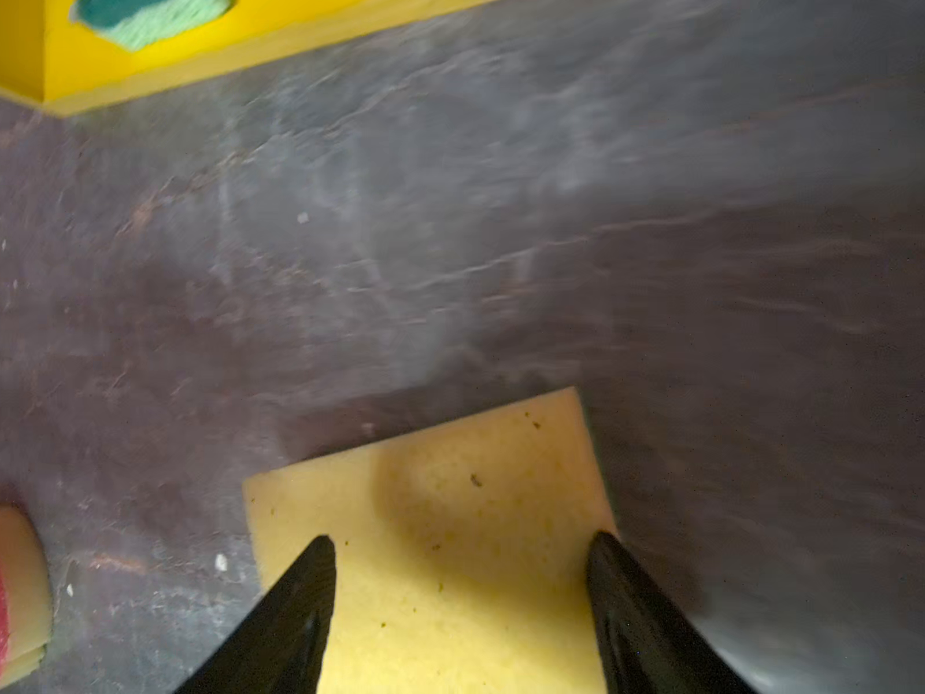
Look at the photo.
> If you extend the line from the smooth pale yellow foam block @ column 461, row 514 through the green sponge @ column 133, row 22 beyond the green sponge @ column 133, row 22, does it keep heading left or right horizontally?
left
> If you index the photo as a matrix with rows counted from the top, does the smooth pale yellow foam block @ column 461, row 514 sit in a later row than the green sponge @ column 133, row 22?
yes
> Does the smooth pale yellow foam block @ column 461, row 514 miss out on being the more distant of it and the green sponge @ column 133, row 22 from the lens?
yes
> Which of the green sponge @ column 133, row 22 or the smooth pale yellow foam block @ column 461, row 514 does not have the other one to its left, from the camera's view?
the green sponge
